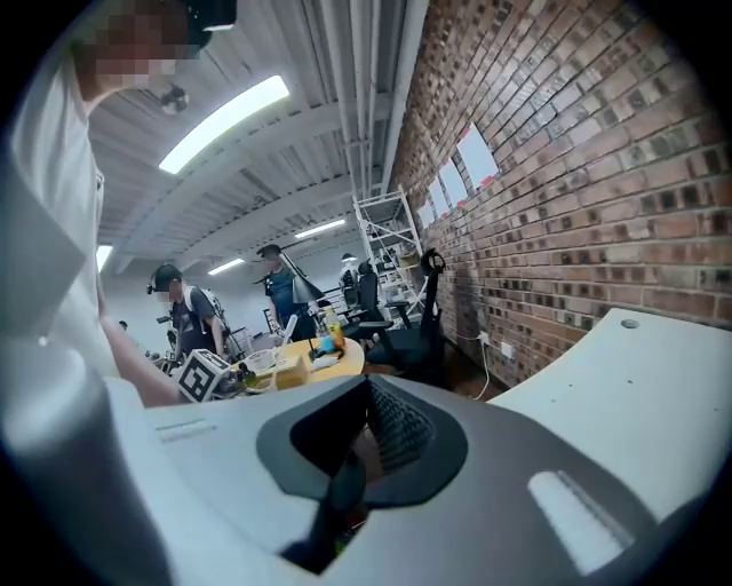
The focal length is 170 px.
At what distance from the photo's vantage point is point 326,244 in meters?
4.34

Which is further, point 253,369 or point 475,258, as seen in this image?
point 475,258

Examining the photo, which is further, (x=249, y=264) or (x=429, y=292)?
(x=249, y=264)

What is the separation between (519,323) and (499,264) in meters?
0.34

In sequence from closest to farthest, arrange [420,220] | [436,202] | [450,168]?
[450,168]
[436,202]
[420,220]

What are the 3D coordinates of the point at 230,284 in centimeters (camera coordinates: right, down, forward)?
(-363.9, -18.1, 386.5)

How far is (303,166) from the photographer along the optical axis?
234.3 cm

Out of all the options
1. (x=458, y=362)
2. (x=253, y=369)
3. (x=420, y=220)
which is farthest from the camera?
(x=420, y=220)

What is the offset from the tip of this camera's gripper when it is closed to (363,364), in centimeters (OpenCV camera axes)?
(-1.4, 21.8, 50.8)

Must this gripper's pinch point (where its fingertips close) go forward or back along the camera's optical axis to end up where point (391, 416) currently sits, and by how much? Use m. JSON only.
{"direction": "back", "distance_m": 0.027}

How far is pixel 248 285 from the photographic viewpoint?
411.3 cm

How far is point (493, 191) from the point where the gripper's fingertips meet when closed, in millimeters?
1025

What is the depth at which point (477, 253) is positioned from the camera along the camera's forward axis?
3.303ft

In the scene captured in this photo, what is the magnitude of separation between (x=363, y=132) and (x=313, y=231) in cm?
279.8

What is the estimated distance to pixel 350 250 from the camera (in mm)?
4397

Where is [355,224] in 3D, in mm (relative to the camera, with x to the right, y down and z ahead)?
(-349, -1694, 4258)

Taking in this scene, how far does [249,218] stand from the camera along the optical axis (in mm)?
3044

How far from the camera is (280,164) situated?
2086 mm

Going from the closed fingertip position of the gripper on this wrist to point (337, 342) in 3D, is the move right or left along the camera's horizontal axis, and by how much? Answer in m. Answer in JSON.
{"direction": "left", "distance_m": 0.144}

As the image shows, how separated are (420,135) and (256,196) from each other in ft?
9.64

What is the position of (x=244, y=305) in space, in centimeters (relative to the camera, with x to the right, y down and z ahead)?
(-329.2, 36.3, 401.1)

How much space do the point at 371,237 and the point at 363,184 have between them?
1.49 meters

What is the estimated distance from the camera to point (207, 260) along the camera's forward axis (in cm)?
348.8

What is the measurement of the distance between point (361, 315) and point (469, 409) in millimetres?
1748

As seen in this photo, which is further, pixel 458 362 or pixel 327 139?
pixel 327 139

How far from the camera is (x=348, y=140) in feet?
5.23

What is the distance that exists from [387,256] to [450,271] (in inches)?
38.95
